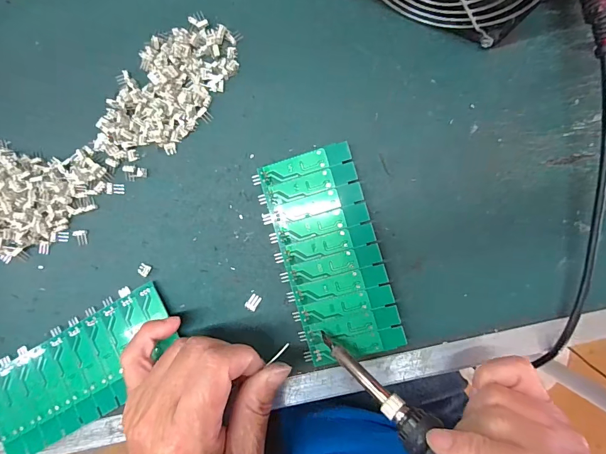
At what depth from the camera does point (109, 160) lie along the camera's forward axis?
0.25m

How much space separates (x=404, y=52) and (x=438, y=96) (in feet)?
0.13

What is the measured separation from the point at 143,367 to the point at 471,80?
282 millimetres

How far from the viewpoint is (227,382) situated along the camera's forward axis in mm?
187

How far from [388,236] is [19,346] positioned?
0.27 metres

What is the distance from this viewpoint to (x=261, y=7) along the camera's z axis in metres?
0.26

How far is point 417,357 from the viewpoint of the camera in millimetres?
255

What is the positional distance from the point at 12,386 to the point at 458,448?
0.933 feet

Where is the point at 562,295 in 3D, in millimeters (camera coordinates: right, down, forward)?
(174, 46, 256)

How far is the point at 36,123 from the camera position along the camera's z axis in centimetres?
26.4

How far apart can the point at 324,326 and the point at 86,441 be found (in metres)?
0.19

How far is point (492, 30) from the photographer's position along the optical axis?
0.24m

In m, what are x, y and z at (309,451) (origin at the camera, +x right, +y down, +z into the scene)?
(0.006, 0.190, 0.315)

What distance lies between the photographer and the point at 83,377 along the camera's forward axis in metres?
0.25

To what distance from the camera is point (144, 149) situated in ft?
0.85

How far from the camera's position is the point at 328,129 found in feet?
0.86

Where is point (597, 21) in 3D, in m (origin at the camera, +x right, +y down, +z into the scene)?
(0.170, -0.119, 0.220)

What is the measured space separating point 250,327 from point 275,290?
0.03 metres
